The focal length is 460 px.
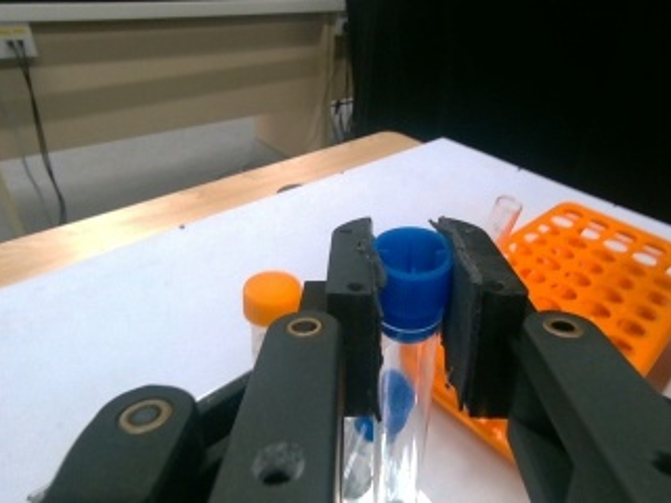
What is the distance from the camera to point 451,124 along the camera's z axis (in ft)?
4.581

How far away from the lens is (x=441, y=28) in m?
1.322

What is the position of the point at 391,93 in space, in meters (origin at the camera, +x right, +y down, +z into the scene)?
(0.179, -0.506, 1.447)

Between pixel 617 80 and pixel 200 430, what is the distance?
1.168 meters

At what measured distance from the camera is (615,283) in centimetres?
30.2

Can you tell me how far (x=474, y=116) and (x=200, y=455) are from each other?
4.542 ft

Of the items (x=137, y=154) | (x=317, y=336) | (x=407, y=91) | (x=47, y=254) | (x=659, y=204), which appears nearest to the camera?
(x=317, y=336)

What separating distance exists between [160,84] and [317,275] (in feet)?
4.515

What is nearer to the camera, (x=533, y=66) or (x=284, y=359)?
(x=284, y=359)

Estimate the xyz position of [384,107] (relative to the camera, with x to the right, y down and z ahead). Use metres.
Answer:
(0.161, -0.465, 1.469)

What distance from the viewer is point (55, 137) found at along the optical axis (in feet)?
4.573

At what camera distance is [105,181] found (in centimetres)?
186.5

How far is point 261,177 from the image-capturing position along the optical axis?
0.565 metres

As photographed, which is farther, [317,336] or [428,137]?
[428,137]

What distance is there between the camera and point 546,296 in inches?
11.31

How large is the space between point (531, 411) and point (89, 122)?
1628 mm

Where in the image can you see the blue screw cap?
(412, 275)

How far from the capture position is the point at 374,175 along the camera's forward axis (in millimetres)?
542
